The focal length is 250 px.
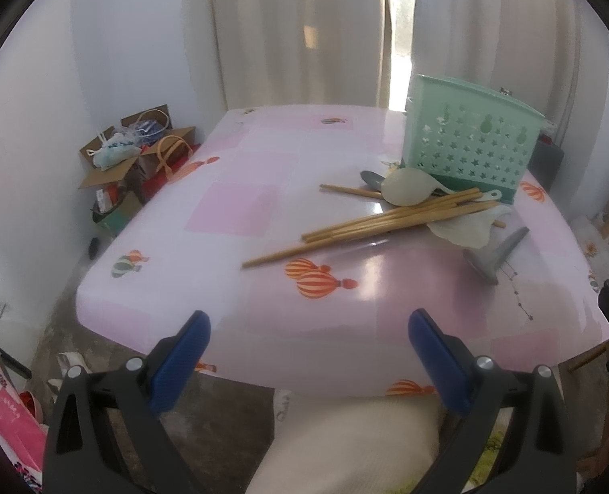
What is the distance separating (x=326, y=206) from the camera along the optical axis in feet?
0.85

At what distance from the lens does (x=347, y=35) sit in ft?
2.57

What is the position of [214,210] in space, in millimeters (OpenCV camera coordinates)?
(-103, -41, 267)

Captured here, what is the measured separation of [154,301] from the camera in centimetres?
18.7

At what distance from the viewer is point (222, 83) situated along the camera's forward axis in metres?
1.02

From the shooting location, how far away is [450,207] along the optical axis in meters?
0.23

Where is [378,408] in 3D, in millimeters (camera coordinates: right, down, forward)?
(53, 117, 144)

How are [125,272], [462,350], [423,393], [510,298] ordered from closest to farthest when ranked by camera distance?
1. [462,350]
2. [423,393]
3. [510,298]
4. [125,272]

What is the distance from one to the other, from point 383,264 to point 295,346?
0.10 m

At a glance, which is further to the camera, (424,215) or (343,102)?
(343,102)

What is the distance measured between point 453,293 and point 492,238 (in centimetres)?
10.3

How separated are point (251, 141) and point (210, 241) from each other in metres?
0.24

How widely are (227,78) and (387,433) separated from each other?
1.42m

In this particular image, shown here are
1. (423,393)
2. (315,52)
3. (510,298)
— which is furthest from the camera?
(315,52)

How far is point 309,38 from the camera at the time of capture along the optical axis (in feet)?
2.79

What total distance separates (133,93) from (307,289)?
4.357 feet

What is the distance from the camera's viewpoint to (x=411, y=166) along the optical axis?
26.3cm

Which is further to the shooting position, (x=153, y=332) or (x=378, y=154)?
(x=378, y=154)

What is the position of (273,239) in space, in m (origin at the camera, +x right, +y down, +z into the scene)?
(-0.029, -0.007, 0.230)

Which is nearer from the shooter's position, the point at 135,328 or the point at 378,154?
the point at 135,328

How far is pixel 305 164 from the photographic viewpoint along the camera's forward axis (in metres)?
0.33

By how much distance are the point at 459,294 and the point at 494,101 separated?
0.696 ft

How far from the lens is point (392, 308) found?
17.3 centimetres
